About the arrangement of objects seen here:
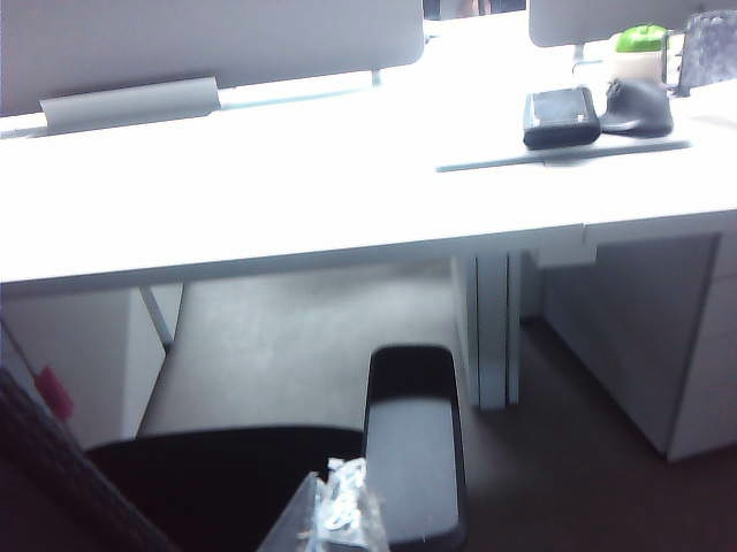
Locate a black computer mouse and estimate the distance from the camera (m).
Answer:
[637, 106], 0.636 m

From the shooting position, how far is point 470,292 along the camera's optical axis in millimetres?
1177

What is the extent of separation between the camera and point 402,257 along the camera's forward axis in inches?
19.60

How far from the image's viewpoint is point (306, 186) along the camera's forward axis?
63.6 cm

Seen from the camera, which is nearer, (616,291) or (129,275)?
(129,275)

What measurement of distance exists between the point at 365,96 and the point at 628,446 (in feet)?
3.125

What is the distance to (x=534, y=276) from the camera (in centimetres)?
154.0

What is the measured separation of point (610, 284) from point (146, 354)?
1224 millimetres

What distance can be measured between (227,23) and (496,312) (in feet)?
2.703

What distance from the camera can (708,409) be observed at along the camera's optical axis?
1069 millimetres

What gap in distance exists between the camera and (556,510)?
3.530 ft

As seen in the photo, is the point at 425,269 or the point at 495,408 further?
the point at 425,269

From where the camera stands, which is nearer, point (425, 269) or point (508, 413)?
point (508, 413)

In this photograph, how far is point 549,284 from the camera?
1517 millimetres

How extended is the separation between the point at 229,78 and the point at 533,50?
25.91 inches

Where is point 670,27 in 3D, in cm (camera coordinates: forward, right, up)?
(102.9, 58.0, 48.6)

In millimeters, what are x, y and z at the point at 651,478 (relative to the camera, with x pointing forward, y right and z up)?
(1108, 581, -432)

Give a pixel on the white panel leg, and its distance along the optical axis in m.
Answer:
(493,327), 1.218 m

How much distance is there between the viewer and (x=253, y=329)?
5.655 feet
